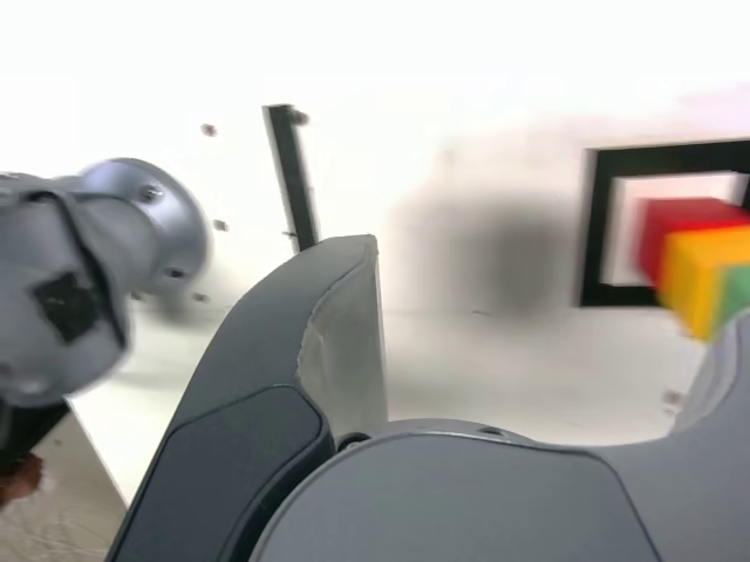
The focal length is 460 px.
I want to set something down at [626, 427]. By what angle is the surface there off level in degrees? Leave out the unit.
0
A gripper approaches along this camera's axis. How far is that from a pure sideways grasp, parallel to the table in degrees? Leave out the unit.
59
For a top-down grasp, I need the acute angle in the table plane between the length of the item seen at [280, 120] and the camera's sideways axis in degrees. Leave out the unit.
83
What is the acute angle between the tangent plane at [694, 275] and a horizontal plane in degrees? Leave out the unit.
87
